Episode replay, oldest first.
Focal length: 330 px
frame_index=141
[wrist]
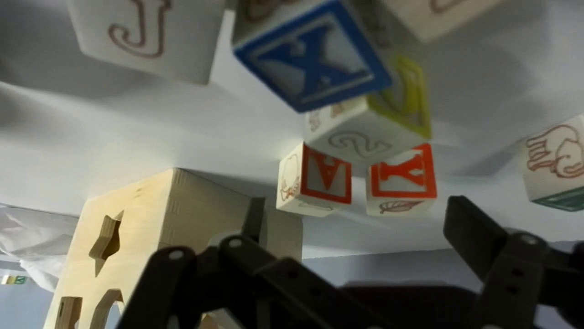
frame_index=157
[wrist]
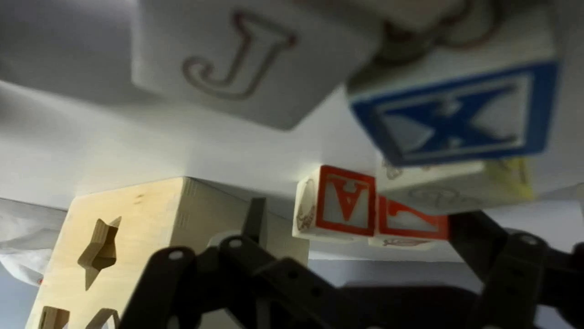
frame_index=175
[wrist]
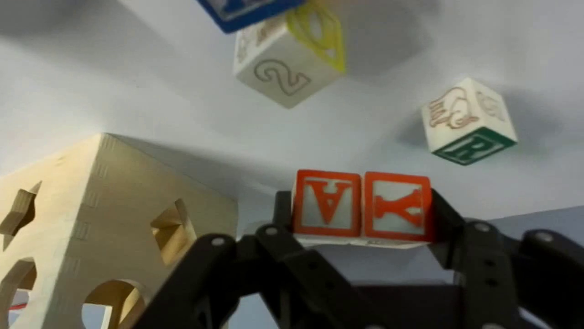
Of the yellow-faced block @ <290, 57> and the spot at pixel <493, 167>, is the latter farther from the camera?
yes
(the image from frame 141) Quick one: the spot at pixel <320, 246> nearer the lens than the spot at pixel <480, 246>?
no
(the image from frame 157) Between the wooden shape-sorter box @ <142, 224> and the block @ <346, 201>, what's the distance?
about 0.125 m
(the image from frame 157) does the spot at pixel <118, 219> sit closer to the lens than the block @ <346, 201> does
no
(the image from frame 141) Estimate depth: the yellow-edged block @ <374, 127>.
about 0.102 m
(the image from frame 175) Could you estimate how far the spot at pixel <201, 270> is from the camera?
about 0.100 m
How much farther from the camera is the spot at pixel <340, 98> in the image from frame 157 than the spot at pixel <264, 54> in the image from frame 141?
0.028 m
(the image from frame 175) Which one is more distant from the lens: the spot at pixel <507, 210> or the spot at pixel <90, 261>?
the spot at pixel <507, 210>
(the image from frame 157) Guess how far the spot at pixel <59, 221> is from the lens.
about 0.327 m
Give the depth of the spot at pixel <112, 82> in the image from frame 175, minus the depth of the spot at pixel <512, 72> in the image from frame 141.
0.051 m
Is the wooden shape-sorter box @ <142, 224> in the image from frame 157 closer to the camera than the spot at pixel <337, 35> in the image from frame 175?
no
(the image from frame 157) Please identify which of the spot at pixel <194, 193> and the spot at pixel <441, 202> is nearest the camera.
the spot at pixel <441, 202>
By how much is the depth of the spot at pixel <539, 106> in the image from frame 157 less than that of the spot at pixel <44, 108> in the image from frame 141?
0.112 m
